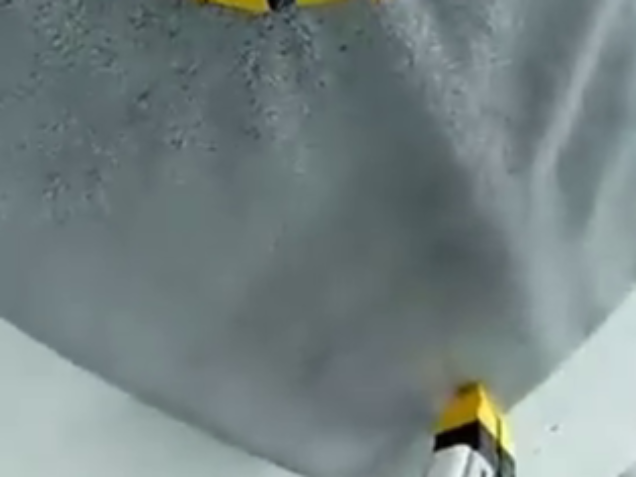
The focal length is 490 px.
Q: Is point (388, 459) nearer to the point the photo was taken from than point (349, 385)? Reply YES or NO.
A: NO
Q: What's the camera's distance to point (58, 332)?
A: 142 millimetres
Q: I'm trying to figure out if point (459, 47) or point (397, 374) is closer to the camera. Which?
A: point (459, 47)
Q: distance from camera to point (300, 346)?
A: 178 millimetres
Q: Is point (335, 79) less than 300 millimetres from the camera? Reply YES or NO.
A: YES
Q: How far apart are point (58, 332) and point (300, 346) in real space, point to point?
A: 86 millimetres
